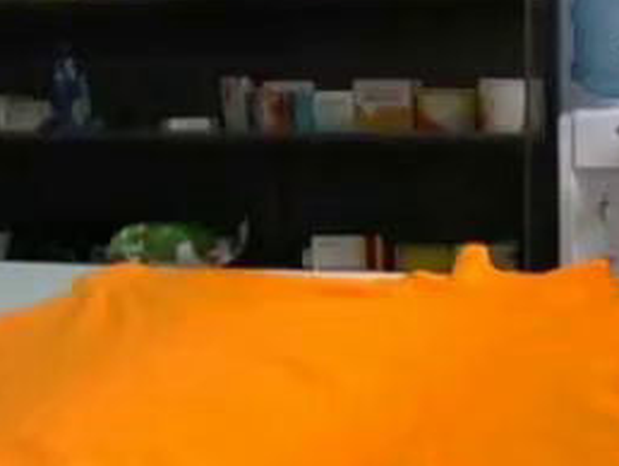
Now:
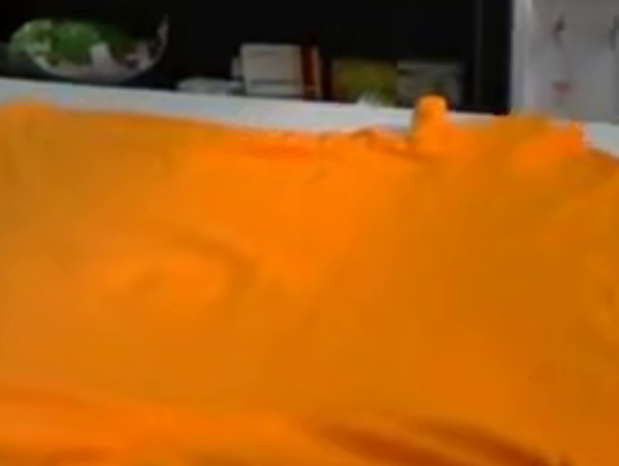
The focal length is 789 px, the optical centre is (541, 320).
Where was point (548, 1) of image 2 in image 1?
[591, 181]
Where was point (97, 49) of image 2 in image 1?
[183, 247]
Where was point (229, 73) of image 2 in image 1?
[300, 263]
